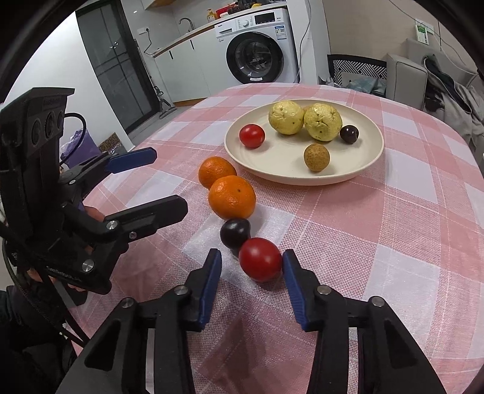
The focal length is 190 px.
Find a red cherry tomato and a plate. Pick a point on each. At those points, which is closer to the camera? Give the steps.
Red cherry tomato: pixel (259, 257), depth ≈ 11.2 cm
Plate: pixel (278, 160), depth ≈ 20.2 cm
Comparison: 11.2 < 20.2
Answer: red cherry tomato
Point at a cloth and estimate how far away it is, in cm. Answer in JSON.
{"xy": [399, 232], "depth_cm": 12.1}
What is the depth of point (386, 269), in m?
0.11
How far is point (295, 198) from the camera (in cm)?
16.9
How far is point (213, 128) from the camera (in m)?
0.31
